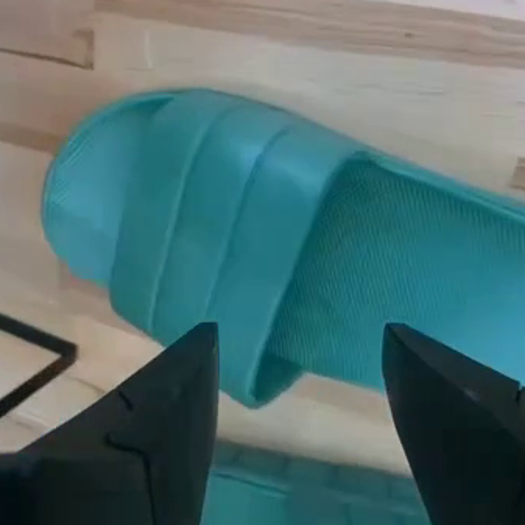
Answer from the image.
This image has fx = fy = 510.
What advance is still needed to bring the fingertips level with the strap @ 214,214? 7.7 cm
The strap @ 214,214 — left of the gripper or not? Yes
